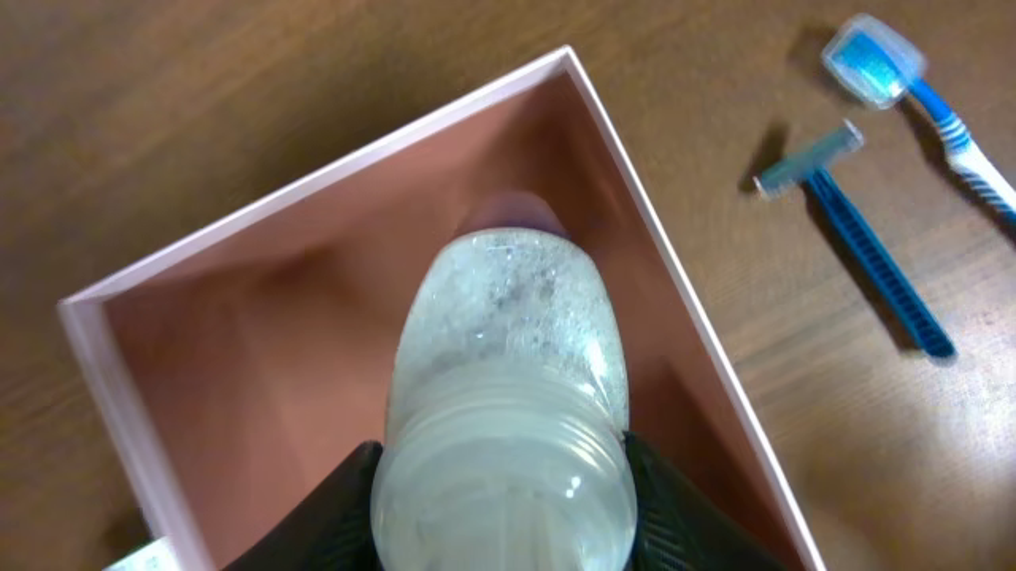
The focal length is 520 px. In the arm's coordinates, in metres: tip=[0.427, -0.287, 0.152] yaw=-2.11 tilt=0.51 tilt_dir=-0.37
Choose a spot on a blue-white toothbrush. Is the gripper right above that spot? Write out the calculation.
Blue-white toothbrush: at (873, 61)
Where the gripper would land: (507, 468)
Error right in the picture ≈ 0.150 m
Error up in the picture ≈ 0.143 m
Picture right, in the arm's axes = (cos(yaw), sin(yaw)) = (cos(-2.11), sin(-2.11)) = (-0.513, -0.858)
Picture up, in the arm's axes = (-sin(yaw), cos(yaw)) = (0.858, -0.513)
Move = error right × picture right + error up × picture up = 0.150 × (-0.513, -0.858) + 0.143 × (0.858, -0.513) = (0.046, -0.202) m
Goal = tip + move = (0.427, -0.287) + (0.046, -0.202) = (0.473, -0.489) m
Distance to move = √(0.046² + (-0.202)²) = 0.207 m
Lined up (within 0.02 m)? 0.207 ≥ 0.02, so no
